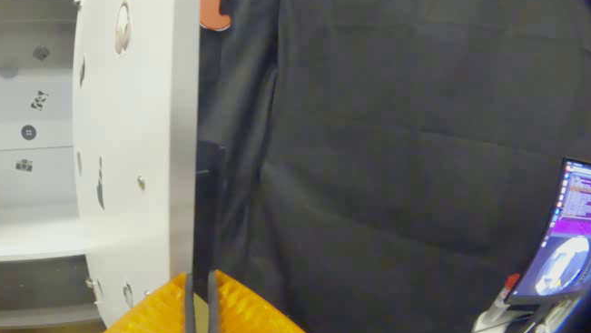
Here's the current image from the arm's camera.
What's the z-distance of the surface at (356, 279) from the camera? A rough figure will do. ~1.02 meters.
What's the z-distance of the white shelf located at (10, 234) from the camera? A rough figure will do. ~0.37 meters.
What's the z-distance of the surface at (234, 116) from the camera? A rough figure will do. ~1.13 meters.
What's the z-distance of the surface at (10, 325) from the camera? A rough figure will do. ~0.30 meters.
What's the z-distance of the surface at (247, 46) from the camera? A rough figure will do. ~1.09 meters.
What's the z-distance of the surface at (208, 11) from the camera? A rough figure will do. ~0.96 meters.
